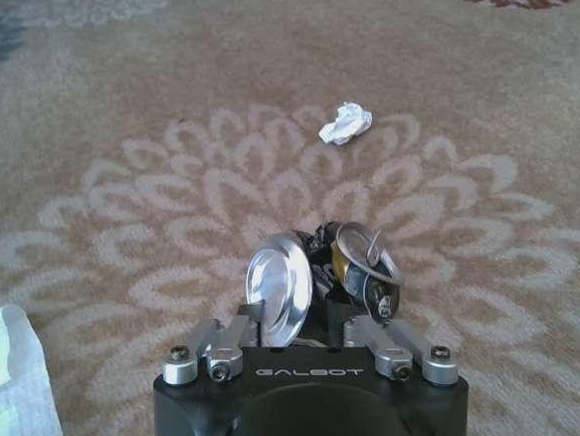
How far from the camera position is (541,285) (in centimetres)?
27.2

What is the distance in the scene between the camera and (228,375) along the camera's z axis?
11.9cm

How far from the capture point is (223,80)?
17.72 inches

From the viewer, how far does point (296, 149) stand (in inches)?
14.48

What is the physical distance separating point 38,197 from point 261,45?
0.332m

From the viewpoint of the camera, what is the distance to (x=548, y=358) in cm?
23.7

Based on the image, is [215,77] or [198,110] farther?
[215,77]

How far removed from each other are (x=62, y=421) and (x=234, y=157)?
0.781ft

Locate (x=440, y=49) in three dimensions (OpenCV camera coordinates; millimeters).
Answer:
(192, -216, 505)

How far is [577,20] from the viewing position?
567 millimetres

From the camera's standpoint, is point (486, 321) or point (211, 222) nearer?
point (486, 321)

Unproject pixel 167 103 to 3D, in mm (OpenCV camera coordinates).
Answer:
(-132, -124, 417)

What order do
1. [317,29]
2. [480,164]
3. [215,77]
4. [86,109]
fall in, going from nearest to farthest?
[480,164]
[86,109]
[215,77]
[317,29]

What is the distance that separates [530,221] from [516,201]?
0.072 ft

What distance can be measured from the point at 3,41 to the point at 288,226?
49.5 centimetres

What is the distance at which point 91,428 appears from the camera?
0.665ft

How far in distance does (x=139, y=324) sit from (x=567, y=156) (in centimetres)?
39.3

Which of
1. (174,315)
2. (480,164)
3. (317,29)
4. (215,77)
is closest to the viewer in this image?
(174,315)

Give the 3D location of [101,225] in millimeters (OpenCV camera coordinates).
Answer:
(-148, 6, 300)

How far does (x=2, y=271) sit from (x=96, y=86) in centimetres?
25.4

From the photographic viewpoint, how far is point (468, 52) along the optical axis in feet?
1.643

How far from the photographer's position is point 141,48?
1.641 feet

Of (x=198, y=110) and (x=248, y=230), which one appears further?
(x=198, y=110)
